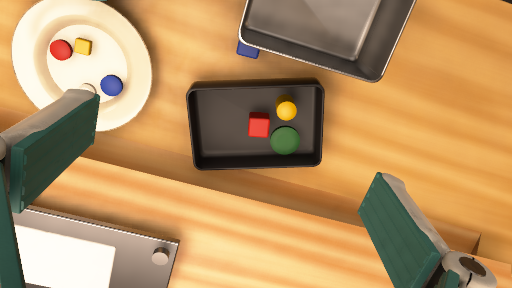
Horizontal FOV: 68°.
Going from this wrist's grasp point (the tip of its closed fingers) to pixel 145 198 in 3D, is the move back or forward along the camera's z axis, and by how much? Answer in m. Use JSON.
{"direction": "forward", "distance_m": 0.229}

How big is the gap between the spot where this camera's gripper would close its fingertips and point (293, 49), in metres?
0.23

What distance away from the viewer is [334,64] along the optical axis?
37.0cm

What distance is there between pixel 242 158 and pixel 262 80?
0.330ft

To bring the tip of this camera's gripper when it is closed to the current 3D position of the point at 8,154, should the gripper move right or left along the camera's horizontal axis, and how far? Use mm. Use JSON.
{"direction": "left", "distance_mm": 68}

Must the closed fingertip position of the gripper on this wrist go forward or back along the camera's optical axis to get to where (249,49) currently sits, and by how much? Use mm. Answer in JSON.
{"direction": "forward", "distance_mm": 225}

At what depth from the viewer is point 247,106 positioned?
44.5 centimetres

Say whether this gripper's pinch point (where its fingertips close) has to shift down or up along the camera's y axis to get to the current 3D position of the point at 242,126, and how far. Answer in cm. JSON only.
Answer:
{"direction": "up", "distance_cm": 2.9}

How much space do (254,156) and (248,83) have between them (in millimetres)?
98

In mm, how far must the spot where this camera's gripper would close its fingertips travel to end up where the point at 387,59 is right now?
230

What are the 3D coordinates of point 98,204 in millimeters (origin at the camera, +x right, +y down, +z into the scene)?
(-164, 63, 392)

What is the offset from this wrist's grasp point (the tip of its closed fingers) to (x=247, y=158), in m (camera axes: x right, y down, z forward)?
(-0.002, 0.010, 0.291)

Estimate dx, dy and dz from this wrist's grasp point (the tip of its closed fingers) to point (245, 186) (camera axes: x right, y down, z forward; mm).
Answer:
(-5, 47, 317)

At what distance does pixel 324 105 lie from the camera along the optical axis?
448 millimetres

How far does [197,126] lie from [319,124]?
0.14 metres

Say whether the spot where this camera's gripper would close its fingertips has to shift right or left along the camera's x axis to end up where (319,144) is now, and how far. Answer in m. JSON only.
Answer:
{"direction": "right", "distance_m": 0.081}

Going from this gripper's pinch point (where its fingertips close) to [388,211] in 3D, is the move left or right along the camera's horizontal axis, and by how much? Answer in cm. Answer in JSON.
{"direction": "right", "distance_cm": 6.5}

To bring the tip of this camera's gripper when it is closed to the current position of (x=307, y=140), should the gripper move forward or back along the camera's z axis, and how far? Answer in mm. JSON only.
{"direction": "forward", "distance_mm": 291}

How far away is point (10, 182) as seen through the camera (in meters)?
0.12

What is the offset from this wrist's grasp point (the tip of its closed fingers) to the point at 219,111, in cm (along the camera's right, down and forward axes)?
(-3.5, -4.7, 27.5)
